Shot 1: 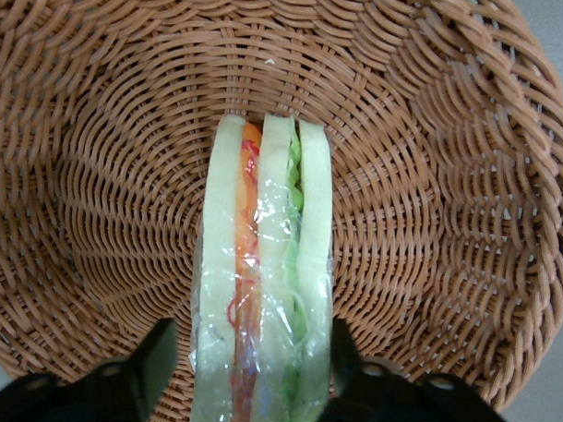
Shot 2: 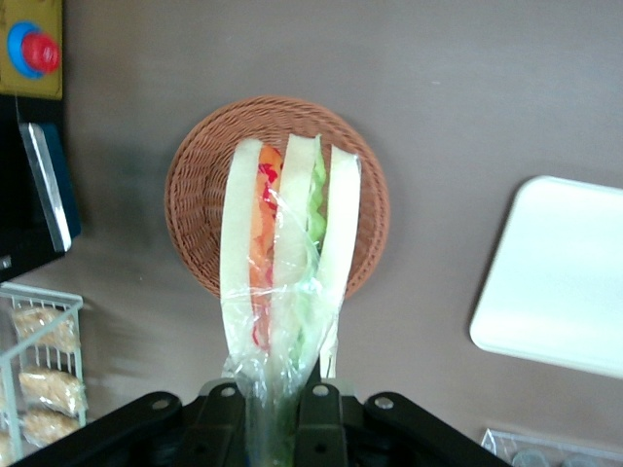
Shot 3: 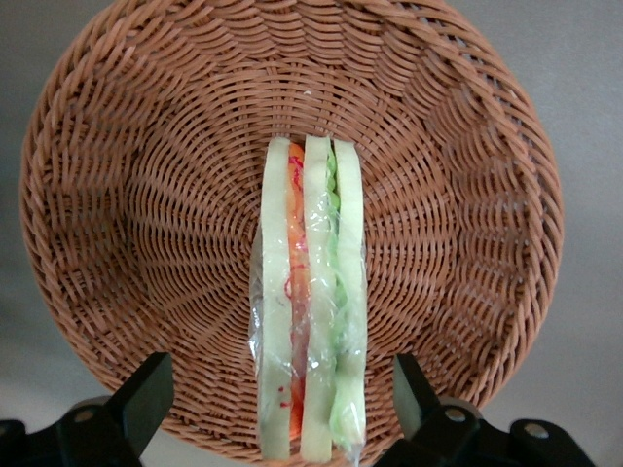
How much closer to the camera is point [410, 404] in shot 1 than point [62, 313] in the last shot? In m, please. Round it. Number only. 0.13
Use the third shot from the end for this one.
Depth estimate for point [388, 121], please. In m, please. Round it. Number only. 0.17
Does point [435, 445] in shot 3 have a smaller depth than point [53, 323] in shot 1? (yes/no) yes
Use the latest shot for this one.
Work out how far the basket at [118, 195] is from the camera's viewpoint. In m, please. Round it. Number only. 0.25
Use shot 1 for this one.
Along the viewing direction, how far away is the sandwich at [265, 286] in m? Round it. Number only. 0.13
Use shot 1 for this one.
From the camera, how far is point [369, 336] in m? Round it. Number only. 0.21
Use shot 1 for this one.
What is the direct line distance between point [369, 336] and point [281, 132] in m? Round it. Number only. 0.13
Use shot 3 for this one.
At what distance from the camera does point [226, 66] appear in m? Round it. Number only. 0.21
